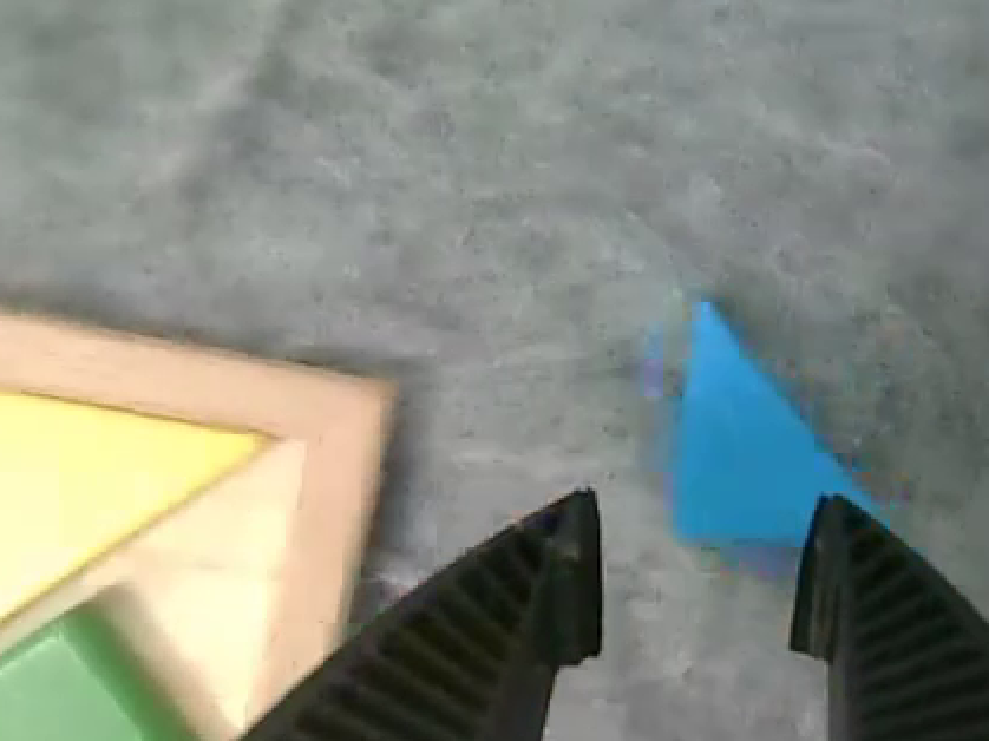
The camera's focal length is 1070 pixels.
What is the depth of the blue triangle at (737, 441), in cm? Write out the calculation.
Physical size: about 2.2 cm
Opposite edges: (671, 495), (787, 402)
Apparent size = sqrt((787 - 671)^2 + (495 - 402)^2) = 149 px
Depth = focal length * physical size / apparent size = 1070 * 2.2 / 149 = 15.8 cm
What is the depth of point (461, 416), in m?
0.160
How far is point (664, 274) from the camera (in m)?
0.161
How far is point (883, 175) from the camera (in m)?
0.163
